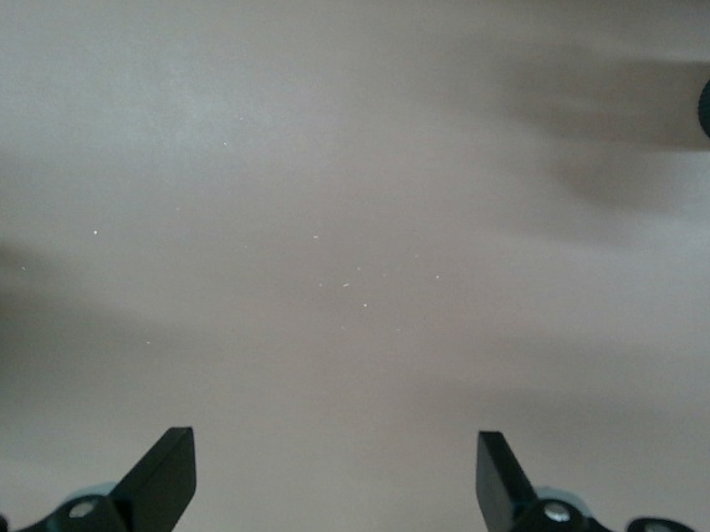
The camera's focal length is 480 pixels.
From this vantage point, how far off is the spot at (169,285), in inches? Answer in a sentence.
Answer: I'd say 23.2 inches.
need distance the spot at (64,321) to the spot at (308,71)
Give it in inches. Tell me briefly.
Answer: Estimated: 16.8 inches.
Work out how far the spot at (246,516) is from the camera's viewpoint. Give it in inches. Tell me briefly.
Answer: 24.7 inches from the camera.
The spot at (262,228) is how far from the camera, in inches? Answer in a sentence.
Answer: Its depth is about 22.5 inches.
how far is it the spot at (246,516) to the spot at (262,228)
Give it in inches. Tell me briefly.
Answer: 14.9 inches or so.
